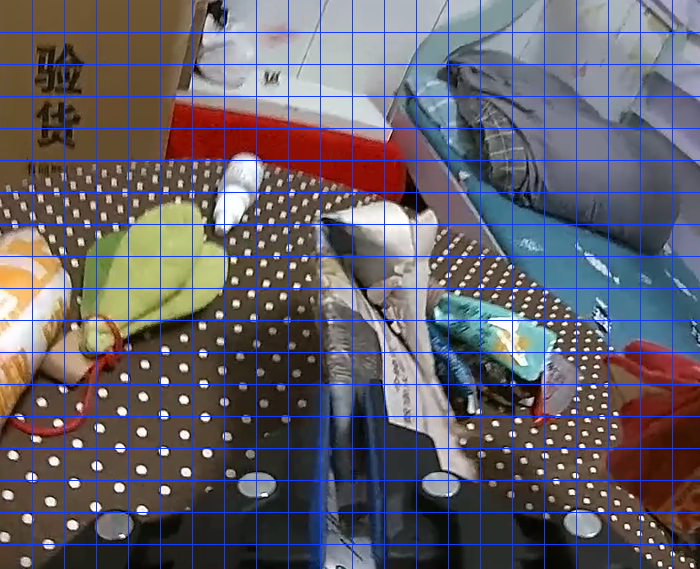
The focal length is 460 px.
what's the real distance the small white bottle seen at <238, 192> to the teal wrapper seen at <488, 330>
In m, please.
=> ~0.167 m
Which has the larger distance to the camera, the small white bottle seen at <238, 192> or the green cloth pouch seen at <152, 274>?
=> the small white bottle
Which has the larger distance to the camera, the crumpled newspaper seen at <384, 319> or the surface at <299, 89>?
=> the surface at <299, 89>
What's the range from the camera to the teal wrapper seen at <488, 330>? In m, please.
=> ~0.241 m
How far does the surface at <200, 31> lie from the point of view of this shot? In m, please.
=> ~1.096 m
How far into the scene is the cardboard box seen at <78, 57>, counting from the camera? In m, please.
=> ~0.675 m
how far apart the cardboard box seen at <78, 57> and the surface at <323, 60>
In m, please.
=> ~0.992 m
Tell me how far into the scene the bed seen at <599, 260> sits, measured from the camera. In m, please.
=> ~1.222 m
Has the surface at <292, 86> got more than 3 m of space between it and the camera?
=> nope
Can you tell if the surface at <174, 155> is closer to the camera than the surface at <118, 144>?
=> nope
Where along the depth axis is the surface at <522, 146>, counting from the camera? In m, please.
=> ~1.163 m
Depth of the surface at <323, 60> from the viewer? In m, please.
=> ~1.497 m
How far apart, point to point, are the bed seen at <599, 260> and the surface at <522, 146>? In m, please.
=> ~0.414 m
